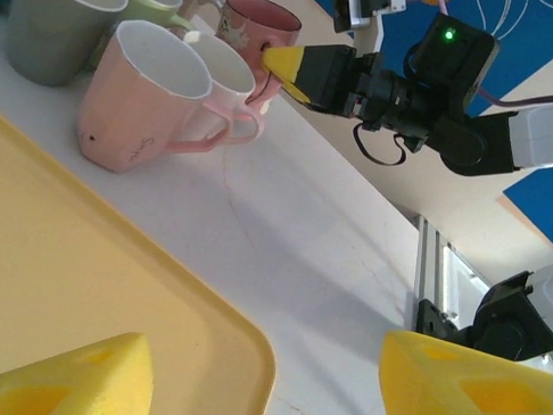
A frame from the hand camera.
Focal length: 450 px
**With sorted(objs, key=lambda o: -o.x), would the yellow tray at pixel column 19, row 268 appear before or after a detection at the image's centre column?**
after

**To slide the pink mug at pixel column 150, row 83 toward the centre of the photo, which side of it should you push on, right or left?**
left

